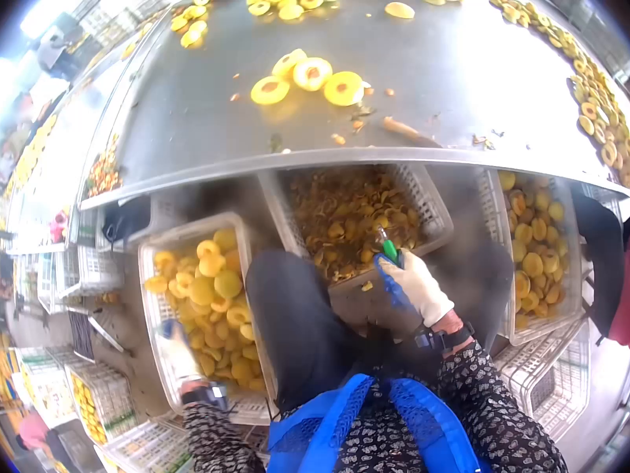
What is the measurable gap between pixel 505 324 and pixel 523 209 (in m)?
0.362

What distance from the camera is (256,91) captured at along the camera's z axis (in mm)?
398

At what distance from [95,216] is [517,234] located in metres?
1.611

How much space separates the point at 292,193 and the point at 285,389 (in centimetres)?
60.2

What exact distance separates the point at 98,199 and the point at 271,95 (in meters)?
0.539

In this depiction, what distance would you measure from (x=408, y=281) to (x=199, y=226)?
502 mm

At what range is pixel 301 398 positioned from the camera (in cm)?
36.2

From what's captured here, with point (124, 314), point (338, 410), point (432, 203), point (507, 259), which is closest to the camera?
point (338, 410)

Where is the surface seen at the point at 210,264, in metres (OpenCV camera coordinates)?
(-0.239, 0.064, 0.517)

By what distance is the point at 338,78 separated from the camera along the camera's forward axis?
14.92 inches

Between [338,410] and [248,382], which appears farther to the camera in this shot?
[248,382]

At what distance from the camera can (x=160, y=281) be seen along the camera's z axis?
0.570 m

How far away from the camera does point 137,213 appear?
2.273 feet

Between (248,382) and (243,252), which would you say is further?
(248,382)

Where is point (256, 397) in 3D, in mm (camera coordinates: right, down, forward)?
(-173, 473, 582)

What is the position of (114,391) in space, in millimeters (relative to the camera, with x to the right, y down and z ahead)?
(-974, 739, 673)

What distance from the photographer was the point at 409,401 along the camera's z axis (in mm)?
207

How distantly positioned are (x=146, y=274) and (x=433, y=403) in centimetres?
73.1

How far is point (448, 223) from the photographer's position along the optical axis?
47.3 centimetres

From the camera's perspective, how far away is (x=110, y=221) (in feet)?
2.281

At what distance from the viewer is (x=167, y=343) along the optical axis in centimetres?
37.4

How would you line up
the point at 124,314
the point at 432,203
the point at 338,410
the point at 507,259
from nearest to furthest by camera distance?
the point at 338,410, the point at 507,259, the point at 432,203, the point at 124,314

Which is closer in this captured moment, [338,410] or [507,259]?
[338,410]
